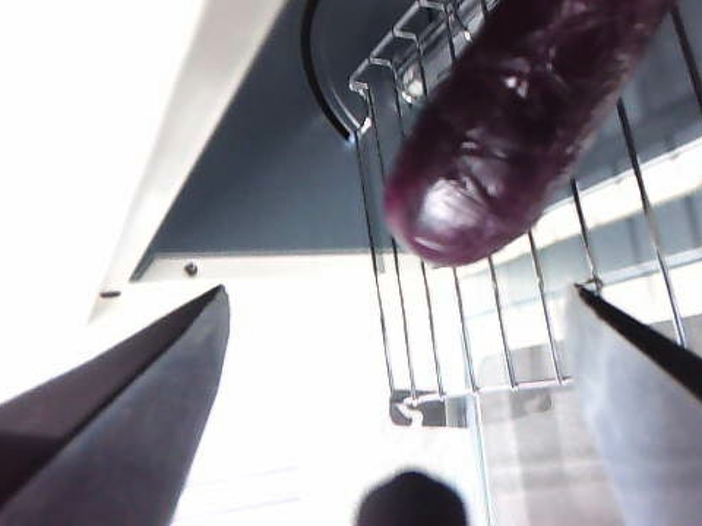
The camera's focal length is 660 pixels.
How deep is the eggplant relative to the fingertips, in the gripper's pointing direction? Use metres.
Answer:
0.027
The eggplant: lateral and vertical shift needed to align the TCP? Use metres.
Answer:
right by 0.033 and up by 0.044
